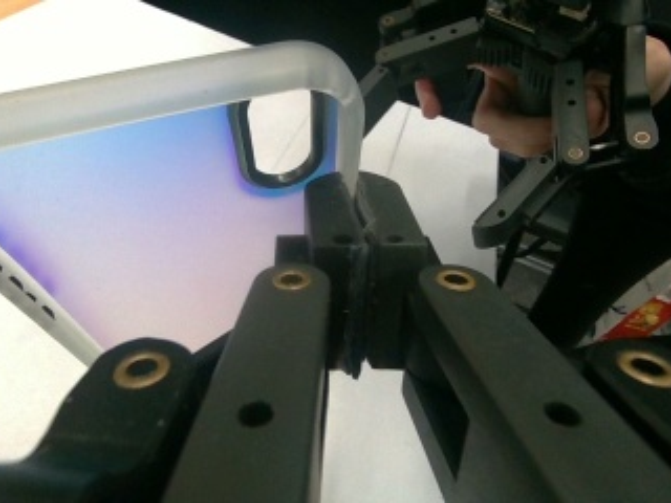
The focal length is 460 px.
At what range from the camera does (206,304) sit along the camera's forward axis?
17.2 cm

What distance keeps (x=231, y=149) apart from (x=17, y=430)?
190mm

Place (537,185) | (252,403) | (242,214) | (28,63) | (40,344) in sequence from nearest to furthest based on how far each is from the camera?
1. (252,403)
2. (242,214)
3. (537,185)
4. (40,344)
5. (28,63)

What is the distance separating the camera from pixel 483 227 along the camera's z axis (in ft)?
0.592

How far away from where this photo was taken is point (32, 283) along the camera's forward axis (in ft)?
0.398

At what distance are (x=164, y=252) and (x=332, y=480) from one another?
0.160m

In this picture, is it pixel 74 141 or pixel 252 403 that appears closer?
pixel 252 403

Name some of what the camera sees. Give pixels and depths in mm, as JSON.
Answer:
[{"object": "phone case", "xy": [114, 198], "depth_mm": 111}]

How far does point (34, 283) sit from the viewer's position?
0.400 feet

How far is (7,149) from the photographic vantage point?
8.9 centimetres

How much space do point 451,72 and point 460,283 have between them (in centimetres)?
17.8

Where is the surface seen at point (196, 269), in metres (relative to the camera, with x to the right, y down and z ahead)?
(-0.048, 0.006, 0.153)

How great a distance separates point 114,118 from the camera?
0.289 ft

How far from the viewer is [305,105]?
18.14 inches

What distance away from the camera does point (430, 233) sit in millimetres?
387

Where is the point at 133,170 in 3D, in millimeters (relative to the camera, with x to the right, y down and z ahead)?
(-48, -19, 106)

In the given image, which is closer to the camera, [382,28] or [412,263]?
[412,263]
